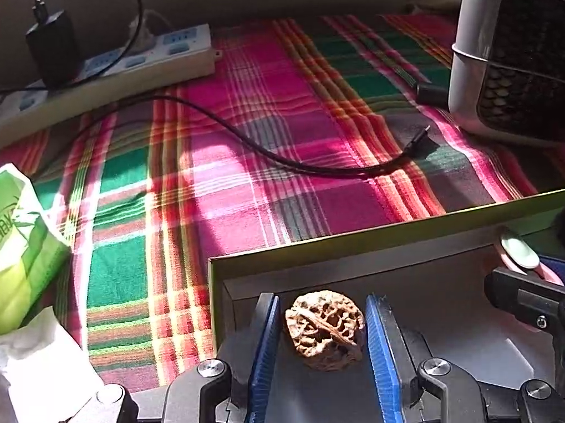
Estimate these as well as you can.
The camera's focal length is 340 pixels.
Q: Which fits the blank to make this false, farther from or closer to: 'the white power strip @ x=178, y=57 is ___ the camera than the walnut @ x=326, y=327'?
A: Closer to
Q: Answer true or false: the white power strip @ x=178, y=57 is to the left of the walnut @ x=326, y=327.
A: True
Q: If you stood in front of the camera, facing it, which way, left or right, would you turn your head to look straight at the white power strip @ x=178, y=57?
A: Right
Q: Suppose a cable pulls the white power strip @ x=178, y=57 and the walnut @ x=326, y=327 toward the lens at the same speed. Does the white power strip @ x=178, y=57 arrive first?
A: No
Q: Using top-left origin pixel coordinates, which of the walnut @ x=326, y=327 or the white power strip @ x=178, y=57 has the minimum vertical coordinate?
A: The white power strip
Q: Suppose you tipped the photo onto its side so its top edge faced right. Which of the walnut @ x=326, y=327 or the white power strip @ x=178, y=57 would sit nearer the right edge?
A: The white power strip
